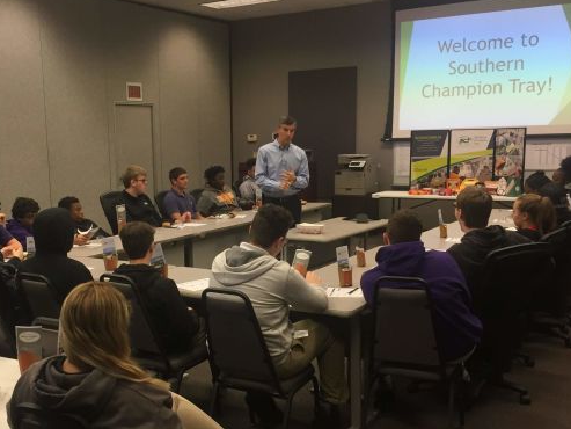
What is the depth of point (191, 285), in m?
3.274
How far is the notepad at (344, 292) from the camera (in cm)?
306.2
